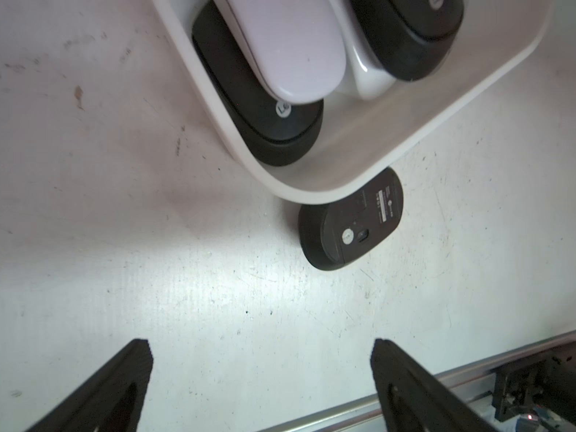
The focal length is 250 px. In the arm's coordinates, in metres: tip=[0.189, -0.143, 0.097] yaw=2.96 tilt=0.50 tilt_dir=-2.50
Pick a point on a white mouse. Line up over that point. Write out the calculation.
White mouse: pixel (286, 34)
Going straight down, the gripper lands at: (218, 278)
Offset right in the image: about 0.027 m
Offset up in the image: about 0.131 m
Image right, in the arm's axes = (cos(yaw), sin(yaw)) = (cos(2.96), sin(2.96)) = (-0.984, 0.181)
Image up, in the arm's axes = (-sin(yaw), cos(yaw)) = (-0.181, -0.984)
Move = offset right * image right + offset up * image up = 0.027 * (-0.984, 0.181) + 0.131 * (-0.181, -0.984) = (-0.050, -0.124) m
Target = tip + move = (0.189, -0.143) + (-0.050, -0.124) = (0.139, -0.267) m
Distance to move = sqrt((-0.050)^2 + (-0.124)^2) = 0.134 m
Lined up before the move (within 0.02 m)? 0.134 >= 0.02, so no
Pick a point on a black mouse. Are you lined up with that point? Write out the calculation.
Black mouse: pixel (279, 126)
Going straight down, the gripper lands at: (218, 278)
Offset right in the image: about 0.032 m
Offset up in the image: about 0.093 m
Image right, in the arm's axes = (cos(yaw), sin(yaw)) = (cos(2.96), sin(2.96)) = (-0.984, 0.181)
Image up, in the arm's axes = (-sin(yaw), cos(yaw)) = (-0.181, -0.984)
Move = offset right * image right + offset up * image up = 0.032 * (-0.984, 0.181) + 0.093 * (-0.181, -0.984) = (-0.048, -0.086) m
Target = tip + move = (0.189, -0.143) + (-0.048, -0.086) = (0.141, -0.229) m
Distance to move = sqrt((-0.048)^2 + (-0.086)^2) = 0.098 m
Lined up (within 0.02 m)? 0.098 >= 0.02, so no
